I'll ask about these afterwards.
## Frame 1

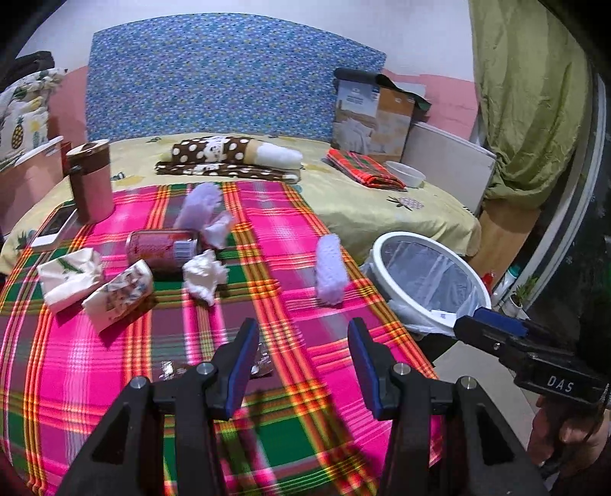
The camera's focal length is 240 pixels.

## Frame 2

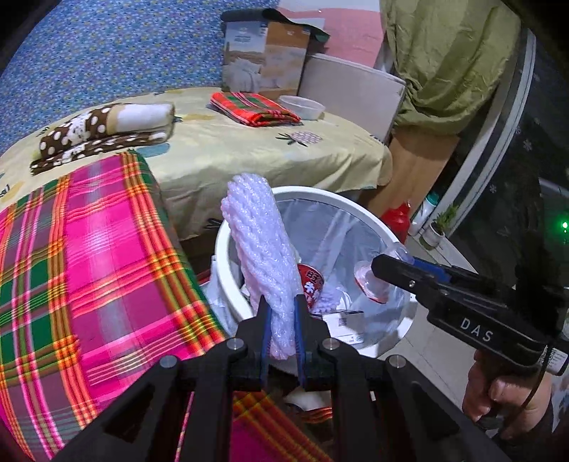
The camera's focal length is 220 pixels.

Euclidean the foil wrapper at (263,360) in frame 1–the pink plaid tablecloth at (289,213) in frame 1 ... 0.285m.
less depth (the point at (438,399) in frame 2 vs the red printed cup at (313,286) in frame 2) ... The point at (438,399) in frame 2.
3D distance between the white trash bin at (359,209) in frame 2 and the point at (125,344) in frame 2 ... 0.326m.
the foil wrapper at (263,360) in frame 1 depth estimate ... 0.193m.
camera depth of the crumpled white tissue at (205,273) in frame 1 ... 0.215m.
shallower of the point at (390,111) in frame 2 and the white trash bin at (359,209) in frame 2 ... The white trash bin at (359,209) in frame 2.
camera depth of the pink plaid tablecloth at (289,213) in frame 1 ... 0.418m.
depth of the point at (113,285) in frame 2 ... 0.154m.
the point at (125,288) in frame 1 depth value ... 0.169m.
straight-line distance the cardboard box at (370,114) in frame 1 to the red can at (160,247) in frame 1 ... 1.255m.
